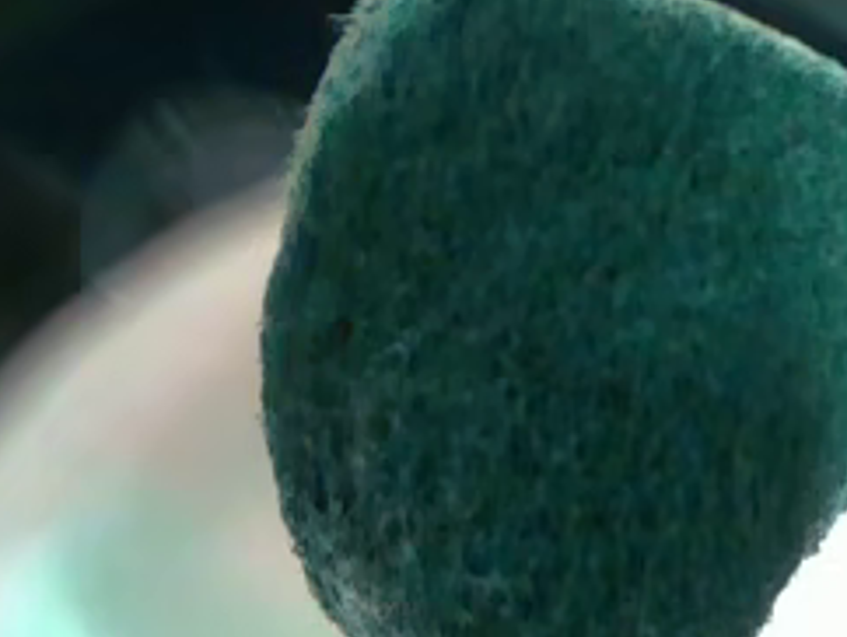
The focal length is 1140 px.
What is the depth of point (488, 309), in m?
0.072
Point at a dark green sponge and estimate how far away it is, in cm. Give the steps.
Position in the image: (642, 285)
Edge pixels: (288, 214), (778, 587)
Size in pixels = √((778 - 288)² + (587 - 214)²) = 616 px
True size ≈ 4.0 cm
Depth = focal length × true size / size in pixels = 1140 × 4.0 / 616 = 7.4 cm
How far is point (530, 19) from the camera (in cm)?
7.3
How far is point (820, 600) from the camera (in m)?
0.194
